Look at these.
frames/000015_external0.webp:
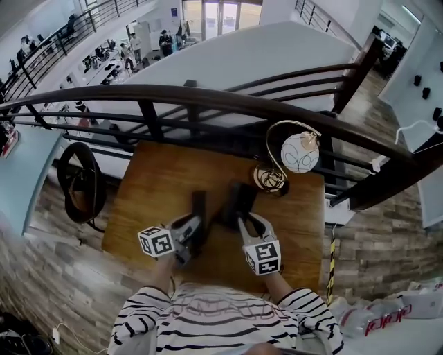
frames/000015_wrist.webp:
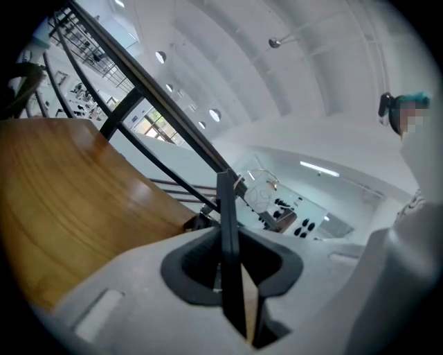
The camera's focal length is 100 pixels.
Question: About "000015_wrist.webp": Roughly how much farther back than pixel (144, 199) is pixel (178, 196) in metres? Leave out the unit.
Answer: 1.79

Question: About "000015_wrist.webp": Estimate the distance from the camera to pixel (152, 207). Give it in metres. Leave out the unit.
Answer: 0.28

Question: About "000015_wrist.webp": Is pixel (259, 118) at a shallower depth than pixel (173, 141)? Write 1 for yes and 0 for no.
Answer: 1

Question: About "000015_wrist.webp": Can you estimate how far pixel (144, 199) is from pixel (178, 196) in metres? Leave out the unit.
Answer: 1.97

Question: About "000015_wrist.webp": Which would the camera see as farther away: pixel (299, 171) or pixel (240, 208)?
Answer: pixel (240, 208)

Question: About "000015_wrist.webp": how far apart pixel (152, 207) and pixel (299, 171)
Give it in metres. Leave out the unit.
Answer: 4.18

